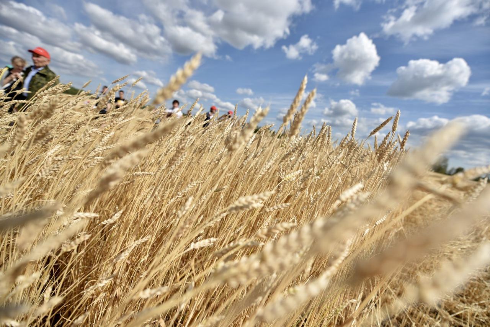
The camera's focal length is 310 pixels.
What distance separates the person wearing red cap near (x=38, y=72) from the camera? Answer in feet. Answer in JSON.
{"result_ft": 12.2}

